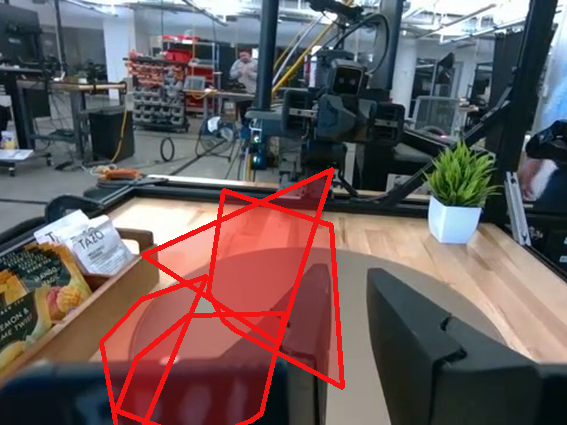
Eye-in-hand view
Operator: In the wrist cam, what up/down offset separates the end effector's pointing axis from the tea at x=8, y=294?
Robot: 9.7 cm down
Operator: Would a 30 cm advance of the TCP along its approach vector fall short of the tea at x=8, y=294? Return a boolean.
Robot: false
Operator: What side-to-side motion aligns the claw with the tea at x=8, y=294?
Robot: 24.4 cm to the left
